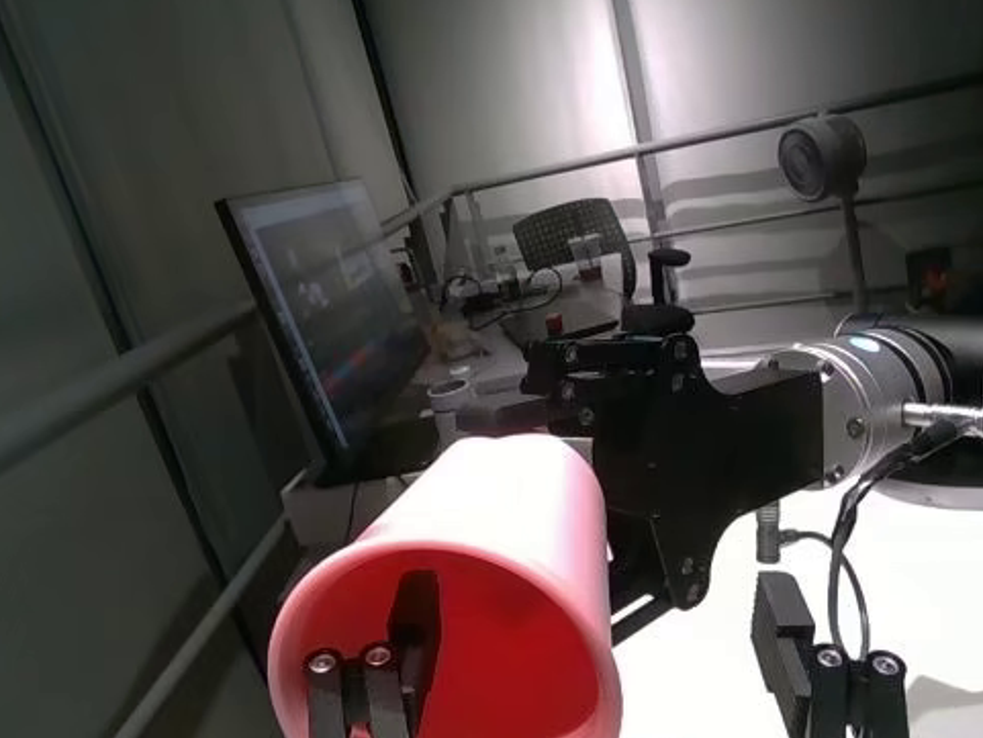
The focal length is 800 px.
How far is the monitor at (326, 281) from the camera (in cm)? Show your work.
Physical size: about 34.6 cm
Edges: (288, 191), (383, 413)
Size in the image = sqrt((383 - 288)^2 + (413 - 191)^2) = 241 px
Distance from the camera = focal length * physical size / size in the image = 800 * 34.6 / 241 = 114.9 cm
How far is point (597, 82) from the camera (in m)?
3.09
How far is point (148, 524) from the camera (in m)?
1.23
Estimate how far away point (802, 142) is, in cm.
263.9
